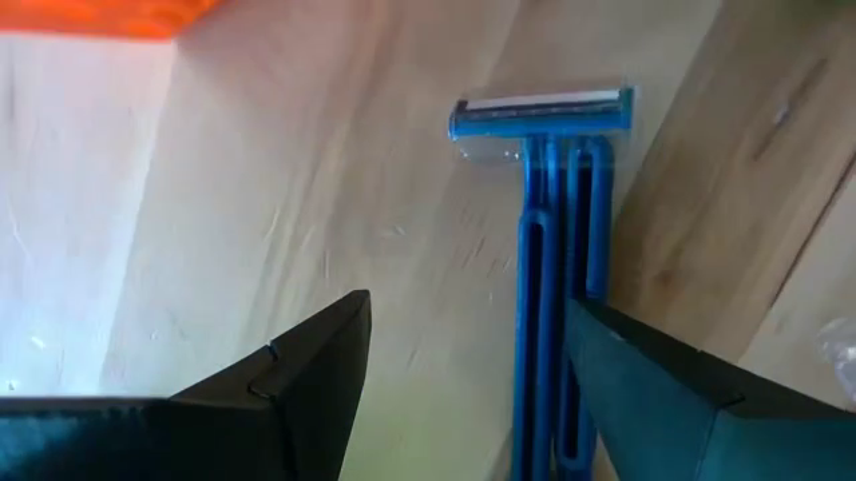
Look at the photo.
Q1. What two moves in the plane perpendicular to the gripper's axis would put the TCP in line with the razor seen at 554,267? Tell me briefly.
A1. Shift 2.0 cm to the right and 1.4 cm up.

